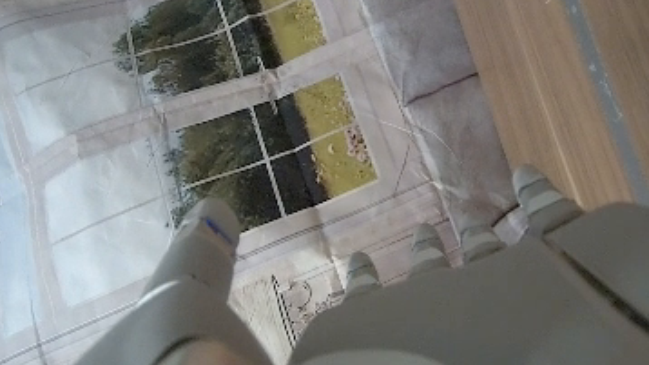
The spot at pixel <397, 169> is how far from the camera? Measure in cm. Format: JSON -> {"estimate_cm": 51}
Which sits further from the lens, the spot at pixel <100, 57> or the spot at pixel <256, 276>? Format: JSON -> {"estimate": "spot at pixel <100, 57>"}
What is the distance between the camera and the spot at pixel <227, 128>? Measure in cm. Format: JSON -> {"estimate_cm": 55}
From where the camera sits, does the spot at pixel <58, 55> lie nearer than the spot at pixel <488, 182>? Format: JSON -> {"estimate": false}
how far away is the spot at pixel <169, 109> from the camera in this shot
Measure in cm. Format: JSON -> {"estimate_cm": 55}
